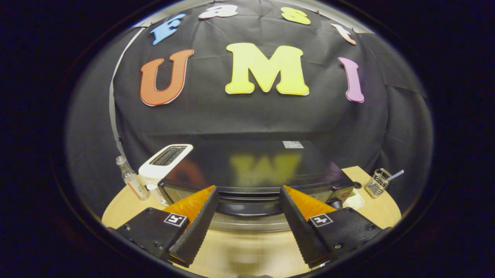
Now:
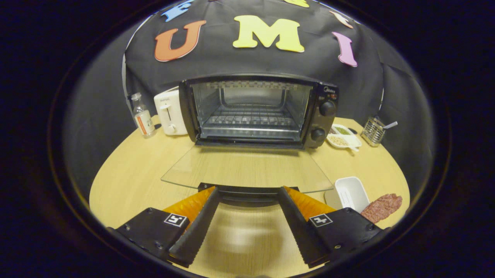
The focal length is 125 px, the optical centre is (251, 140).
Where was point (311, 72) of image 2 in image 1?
[316, 122]
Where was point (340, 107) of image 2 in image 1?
[345, 157]
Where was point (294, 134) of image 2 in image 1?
hidden
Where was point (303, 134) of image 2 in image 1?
hidden
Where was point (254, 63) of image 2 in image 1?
[251, 116]
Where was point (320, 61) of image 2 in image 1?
[326, 104]
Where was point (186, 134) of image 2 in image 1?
hidden
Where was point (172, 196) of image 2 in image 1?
out of view
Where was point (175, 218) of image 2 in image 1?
on the gripper
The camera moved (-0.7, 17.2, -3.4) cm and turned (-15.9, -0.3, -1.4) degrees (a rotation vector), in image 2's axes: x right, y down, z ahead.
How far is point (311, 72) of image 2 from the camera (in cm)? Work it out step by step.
In image 1: (316, 122)
Lens distortion: too large to triangulate
Estimated depth ≈ 47.4 cm
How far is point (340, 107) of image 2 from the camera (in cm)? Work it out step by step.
In image 1: (345, 157)
Lens distortion: too large to triangulate
Estimated depth ≈ 57.0 cm
